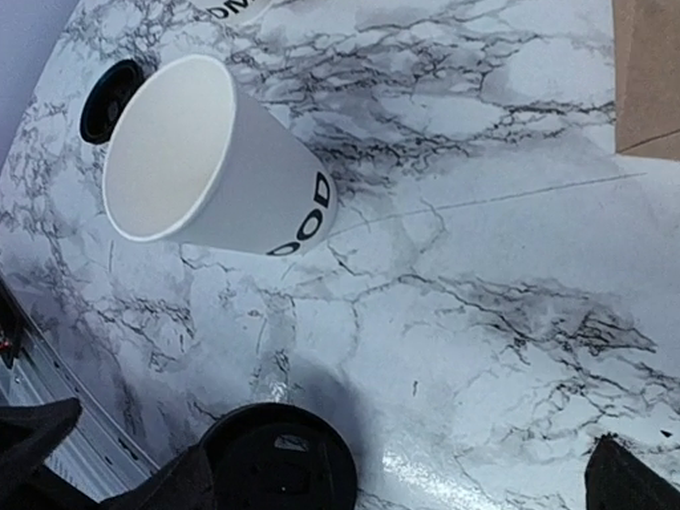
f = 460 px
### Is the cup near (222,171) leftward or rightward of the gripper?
Going by the photo, left.

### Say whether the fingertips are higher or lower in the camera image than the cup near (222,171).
In the camera image, the fingertips appear lower than the cup near (222,171).

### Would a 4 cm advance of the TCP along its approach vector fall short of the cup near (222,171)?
yes

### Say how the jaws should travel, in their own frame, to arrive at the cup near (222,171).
Move 6.6 cm left, 4.1 cm up and 9.8 cm forward.

